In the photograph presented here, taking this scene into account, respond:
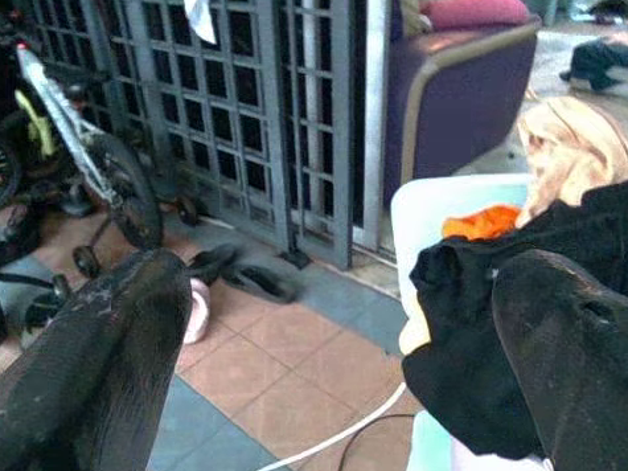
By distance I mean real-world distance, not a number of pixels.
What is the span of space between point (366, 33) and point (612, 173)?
91.3 cm

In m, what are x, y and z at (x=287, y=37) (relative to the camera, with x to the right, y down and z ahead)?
(-0.061, -0.451, 1.232)

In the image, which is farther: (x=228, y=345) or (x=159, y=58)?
(x=159, y=58)

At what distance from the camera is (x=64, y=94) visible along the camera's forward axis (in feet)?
4.761

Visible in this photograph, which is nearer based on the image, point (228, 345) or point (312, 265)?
point (228, 345)

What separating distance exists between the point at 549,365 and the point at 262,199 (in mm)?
1426

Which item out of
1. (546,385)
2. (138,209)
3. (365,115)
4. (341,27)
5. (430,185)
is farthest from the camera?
(138,209)

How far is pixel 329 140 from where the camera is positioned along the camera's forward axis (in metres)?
1.298

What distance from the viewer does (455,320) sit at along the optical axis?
0.370 metres

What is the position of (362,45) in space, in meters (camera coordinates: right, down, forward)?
(0.110, -0.429, 1.223)

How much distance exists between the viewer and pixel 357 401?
3.486 feet

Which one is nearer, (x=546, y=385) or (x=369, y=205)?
(x=546, y=385)

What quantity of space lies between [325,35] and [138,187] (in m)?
0.619

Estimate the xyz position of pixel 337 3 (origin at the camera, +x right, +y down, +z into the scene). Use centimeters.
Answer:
(4.8, -46.9, 109.3)

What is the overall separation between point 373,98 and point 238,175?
454 millimetres

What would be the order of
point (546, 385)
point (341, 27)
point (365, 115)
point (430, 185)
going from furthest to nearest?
point (365, 115)
point (341, 27)
point (430, 185)
point (546, 385)

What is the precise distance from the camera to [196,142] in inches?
63.63

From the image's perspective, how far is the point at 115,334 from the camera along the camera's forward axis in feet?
0.221

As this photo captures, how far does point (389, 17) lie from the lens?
119.7 centimetres

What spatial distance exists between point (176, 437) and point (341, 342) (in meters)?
0.404

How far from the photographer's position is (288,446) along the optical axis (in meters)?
0.990

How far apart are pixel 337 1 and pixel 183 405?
87.8cm

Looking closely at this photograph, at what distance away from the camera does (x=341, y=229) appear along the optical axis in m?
1.351
